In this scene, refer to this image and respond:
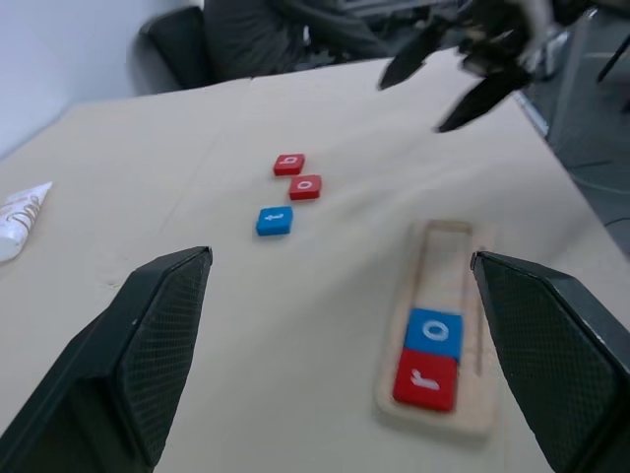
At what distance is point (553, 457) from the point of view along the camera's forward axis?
0.228 feet

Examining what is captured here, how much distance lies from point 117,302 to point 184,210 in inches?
14.49

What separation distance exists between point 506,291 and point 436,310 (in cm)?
16.9

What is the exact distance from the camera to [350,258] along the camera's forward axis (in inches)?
11.99

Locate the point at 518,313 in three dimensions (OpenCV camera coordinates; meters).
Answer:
(0.044, 0.016, 0.082)

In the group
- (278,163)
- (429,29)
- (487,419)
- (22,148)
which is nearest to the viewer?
(487,419)

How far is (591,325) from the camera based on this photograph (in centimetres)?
6.4

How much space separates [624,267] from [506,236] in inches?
2.92

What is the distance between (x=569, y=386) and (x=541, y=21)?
27.6cm

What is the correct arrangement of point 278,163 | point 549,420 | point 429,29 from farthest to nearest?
point 278,163
point 429,29
point 549,420

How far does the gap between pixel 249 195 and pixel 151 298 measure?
0.349m

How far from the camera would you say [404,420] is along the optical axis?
8.11 inches

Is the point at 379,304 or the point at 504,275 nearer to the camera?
the point at 504,275

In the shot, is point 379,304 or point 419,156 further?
point 419,156

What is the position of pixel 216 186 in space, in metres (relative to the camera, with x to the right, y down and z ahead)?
(-0.112, -0.060, 0.444)

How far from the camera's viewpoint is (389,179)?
37.8cm

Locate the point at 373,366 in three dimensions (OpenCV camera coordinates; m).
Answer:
(0.036, 0.076, 0.232)

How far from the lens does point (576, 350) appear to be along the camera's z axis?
0.213ft

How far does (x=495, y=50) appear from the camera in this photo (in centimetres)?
27.3

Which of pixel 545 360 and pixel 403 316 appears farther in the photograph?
pixel 403 316

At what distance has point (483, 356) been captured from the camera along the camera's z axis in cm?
22.0

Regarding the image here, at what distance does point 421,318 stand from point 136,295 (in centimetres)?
20.4

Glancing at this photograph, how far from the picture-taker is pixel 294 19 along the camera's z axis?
3.276ft
